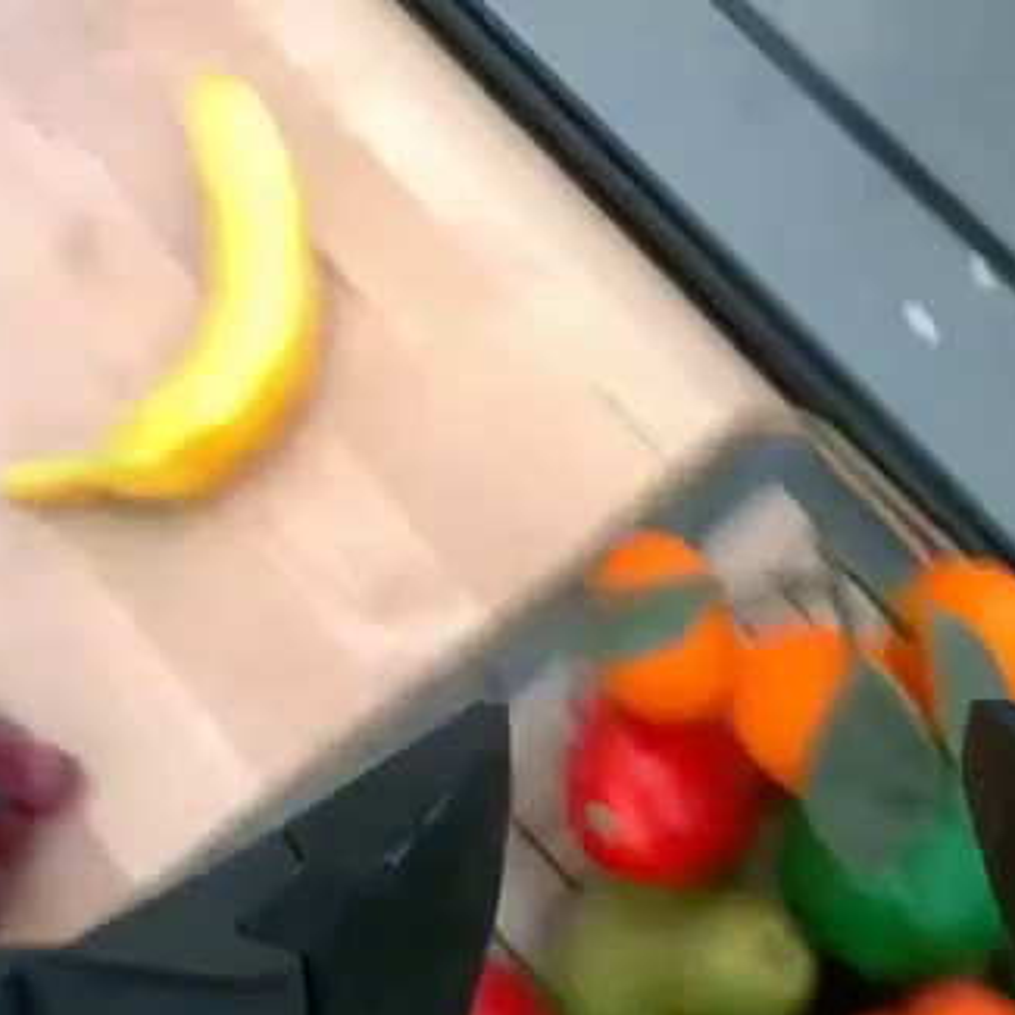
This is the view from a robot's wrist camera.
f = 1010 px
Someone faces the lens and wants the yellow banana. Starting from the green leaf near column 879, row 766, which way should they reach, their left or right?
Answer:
Right.
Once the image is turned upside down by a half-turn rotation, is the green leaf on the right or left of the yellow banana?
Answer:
Left.
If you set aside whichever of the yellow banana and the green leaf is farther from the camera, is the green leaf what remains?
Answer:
Yes.
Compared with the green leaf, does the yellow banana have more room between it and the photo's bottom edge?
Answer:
Yes.
